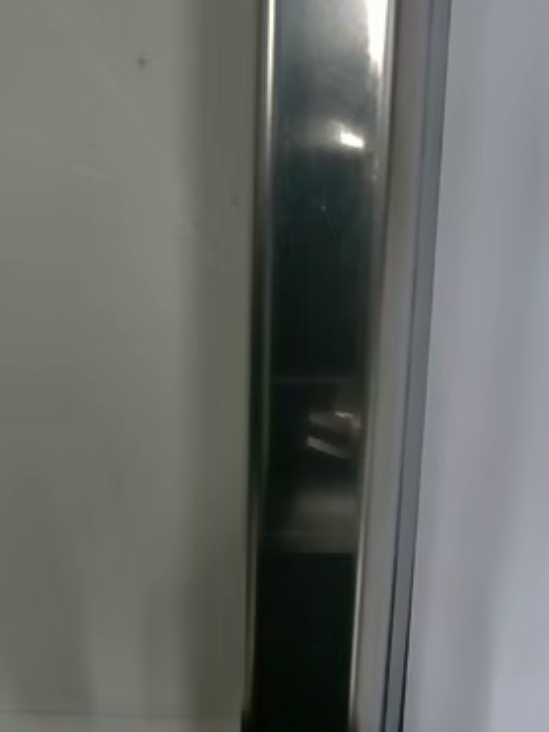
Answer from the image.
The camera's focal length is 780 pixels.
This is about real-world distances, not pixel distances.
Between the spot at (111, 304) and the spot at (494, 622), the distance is 65 mm.
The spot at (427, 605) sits 101 mm from the camera.
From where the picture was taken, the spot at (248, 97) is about 91 mm away.
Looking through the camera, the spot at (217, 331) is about 97 mm away.
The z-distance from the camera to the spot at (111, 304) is 97 mm.
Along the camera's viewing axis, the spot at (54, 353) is 98 mm out.
